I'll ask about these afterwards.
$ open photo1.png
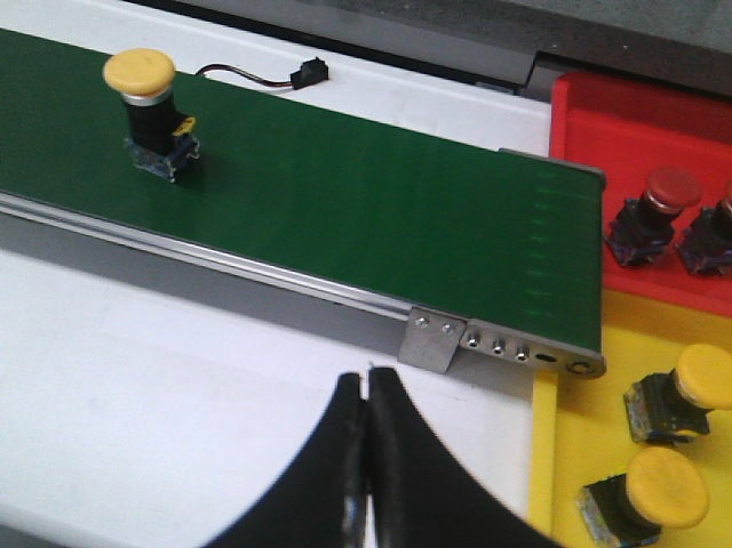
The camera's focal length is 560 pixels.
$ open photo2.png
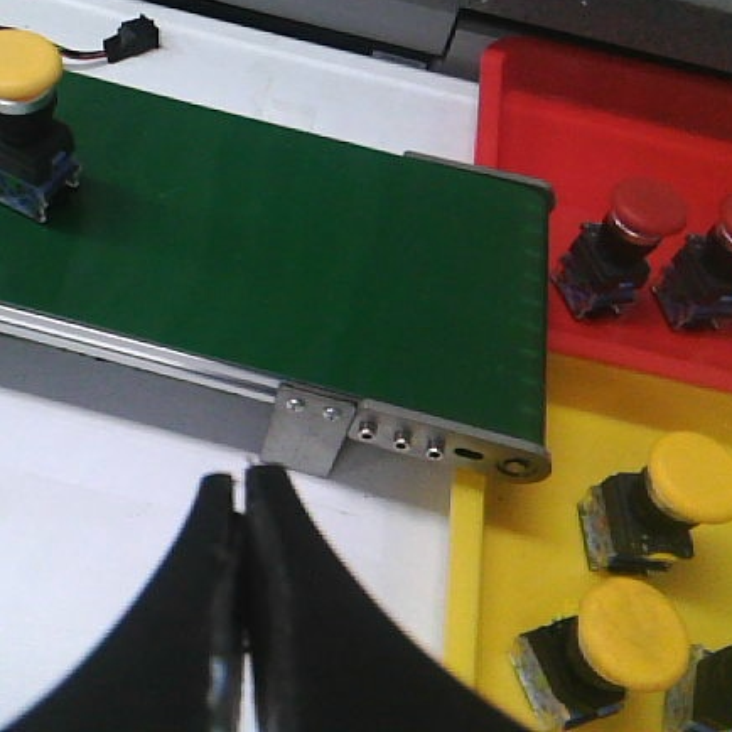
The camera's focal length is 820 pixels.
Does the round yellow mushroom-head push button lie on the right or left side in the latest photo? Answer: right
